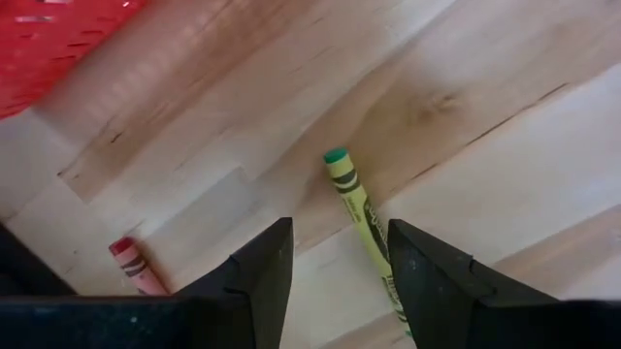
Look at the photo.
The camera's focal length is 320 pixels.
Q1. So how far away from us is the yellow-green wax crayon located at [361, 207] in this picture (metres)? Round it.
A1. Around 0.12 meters.

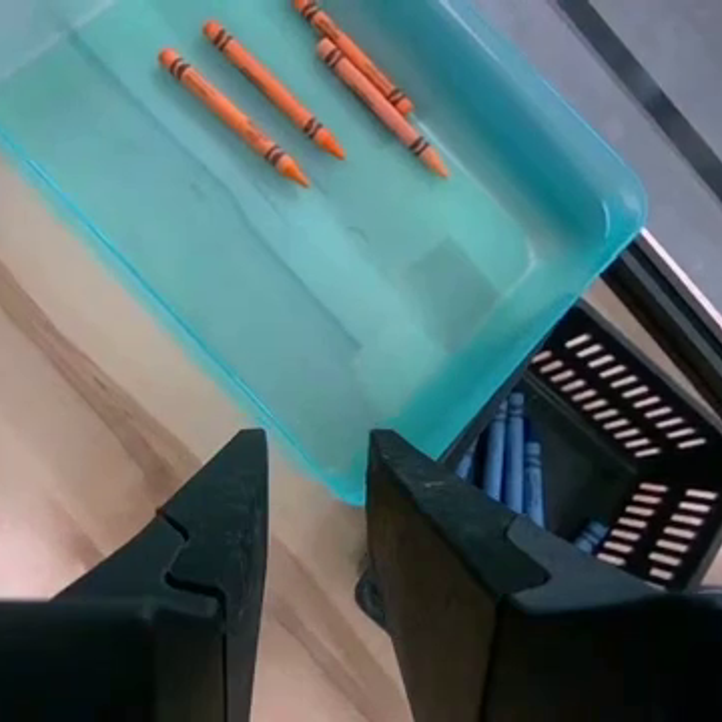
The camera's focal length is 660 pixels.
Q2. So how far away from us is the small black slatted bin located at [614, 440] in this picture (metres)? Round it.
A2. Around 0.31 meters.

